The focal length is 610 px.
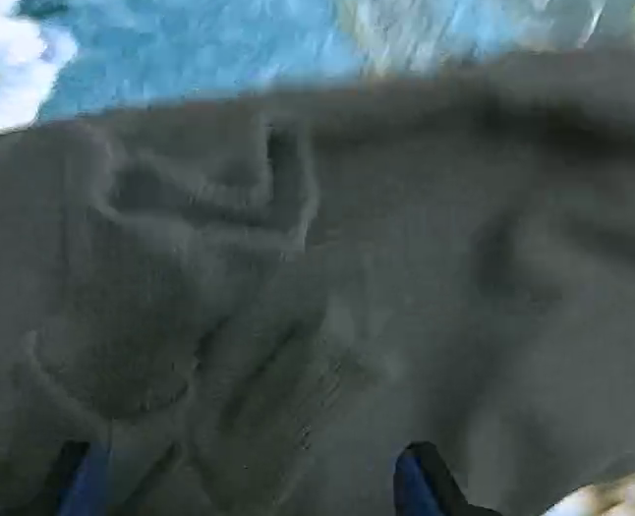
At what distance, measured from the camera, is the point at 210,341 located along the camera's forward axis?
6.33 inches

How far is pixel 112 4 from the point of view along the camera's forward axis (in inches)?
7.96

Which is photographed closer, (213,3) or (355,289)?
(355,289)

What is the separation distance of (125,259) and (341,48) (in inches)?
4.39

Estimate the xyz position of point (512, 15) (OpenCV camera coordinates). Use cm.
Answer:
(8.1, -9.8, 22.1)

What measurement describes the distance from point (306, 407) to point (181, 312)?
1.70 inches

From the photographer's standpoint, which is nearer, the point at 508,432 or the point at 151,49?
the point at 508,432

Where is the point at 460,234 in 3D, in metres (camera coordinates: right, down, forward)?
(0.045, -0.008, 0.184)

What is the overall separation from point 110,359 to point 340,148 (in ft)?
0.301

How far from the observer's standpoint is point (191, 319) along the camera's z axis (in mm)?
160

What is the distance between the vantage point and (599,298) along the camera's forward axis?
18.5cm

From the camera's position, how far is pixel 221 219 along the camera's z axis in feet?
0.549

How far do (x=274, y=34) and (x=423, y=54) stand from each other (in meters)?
0.055

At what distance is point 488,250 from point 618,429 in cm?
7.5

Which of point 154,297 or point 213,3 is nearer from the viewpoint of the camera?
point 154,297

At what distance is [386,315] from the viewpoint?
0.569ft

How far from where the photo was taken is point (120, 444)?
0.494ft

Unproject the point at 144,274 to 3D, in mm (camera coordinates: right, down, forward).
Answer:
(-47, 4, 159)

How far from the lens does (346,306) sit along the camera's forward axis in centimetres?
17.1

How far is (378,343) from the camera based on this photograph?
170 mm
